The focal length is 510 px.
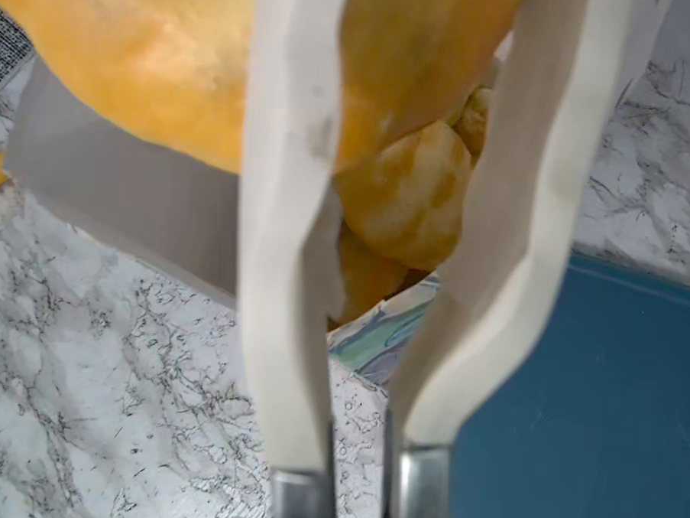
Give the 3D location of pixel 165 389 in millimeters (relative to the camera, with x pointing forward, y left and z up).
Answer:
(416, 143, -99)

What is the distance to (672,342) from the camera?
1.123 ft

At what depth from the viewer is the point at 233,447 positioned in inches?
15.50

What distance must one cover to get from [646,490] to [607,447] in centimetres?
3.3

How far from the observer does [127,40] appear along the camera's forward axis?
0.083 meters

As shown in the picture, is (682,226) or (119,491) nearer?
(682,226)

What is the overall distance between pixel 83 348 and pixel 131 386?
55 mm

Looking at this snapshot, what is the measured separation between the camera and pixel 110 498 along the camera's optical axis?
40.3 cm

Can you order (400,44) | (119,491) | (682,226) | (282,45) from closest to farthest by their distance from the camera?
(282,45), (400,44), (682,226), (119,491)

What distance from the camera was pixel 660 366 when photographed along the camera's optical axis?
0.340 meters

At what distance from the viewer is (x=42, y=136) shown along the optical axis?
0.157 m

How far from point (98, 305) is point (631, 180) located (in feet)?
1.442

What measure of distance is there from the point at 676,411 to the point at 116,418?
416 mm

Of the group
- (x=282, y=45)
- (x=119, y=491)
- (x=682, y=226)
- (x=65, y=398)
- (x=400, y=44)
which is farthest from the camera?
(x=65, y=398)

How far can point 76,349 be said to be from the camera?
0.440 metres

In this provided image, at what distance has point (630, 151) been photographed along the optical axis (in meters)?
0.387

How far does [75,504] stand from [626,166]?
0.494m

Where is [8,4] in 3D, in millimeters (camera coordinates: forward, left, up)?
(88, 55, 39)

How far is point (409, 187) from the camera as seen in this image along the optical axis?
0.788 ft

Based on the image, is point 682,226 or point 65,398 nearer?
point 682,226

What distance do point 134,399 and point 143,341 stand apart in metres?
0.043

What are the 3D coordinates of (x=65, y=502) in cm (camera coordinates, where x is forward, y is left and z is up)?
(41.0, 22.1, -18.1)

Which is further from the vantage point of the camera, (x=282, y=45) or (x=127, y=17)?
(x=127, y=17)
